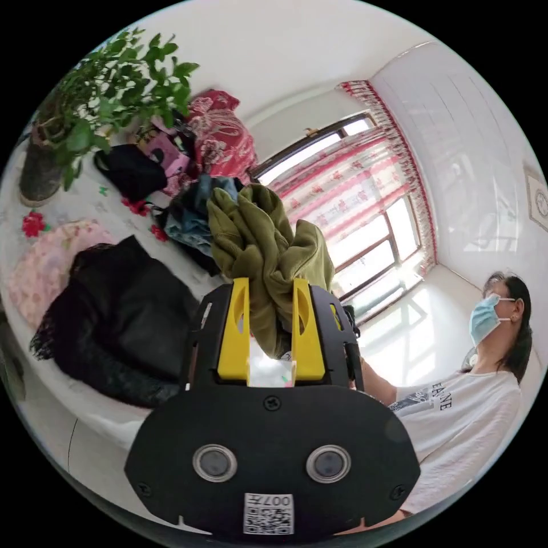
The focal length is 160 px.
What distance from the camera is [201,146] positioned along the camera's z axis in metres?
0.621

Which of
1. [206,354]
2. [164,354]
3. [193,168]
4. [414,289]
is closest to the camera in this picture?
[206,354]

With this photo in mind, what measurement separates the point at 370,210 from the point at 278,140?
4.711 ft

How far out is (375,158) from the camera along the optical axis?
146.7 centimetres

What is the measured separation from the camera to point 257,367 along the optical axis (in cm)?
57.1

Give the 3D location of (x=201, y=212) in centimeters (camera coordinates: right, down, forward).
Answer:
(-23.9, -21.3, 46.0)

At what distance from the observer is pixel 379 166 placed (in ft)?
4.984

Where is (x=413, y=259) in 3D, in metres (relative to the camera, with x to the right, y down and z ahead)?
(2.637, -0.372, 2.377)

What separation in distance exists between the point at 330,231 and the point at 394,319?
176.6cm

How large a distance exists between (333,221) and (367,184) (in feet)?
2.301

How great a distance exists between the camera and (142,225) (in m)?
0.428

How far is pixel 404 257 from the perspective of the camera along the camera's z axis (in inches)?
97.35

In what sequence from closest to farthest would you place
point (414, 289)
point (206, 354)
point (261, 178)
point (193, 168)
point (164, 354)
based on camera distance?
point (206, 354), point (164, 354), point (193, 168), point (261, 178), point (414, 289)

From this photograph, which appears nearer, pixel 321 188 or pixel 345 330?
pixel 345 330

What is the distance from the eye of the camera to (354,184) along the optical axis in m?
1.646

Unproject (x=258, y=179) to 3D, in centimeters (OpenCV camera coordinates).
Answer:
(-15.8, -94.8, 136.1)

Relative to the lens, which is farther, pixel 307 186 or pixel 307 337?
pixel 307 186

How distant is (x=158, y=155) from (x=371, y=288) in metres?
3.195

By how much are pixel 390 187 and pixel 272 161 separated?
165.2cm

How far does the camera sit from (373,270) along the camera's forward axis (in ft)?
8.433

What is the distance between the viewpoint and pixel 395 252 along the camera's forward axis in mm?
2372

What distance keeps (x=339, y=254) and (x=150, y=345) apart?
2.554 m

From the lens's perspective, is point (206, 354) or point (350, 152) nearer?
point (206, 354)
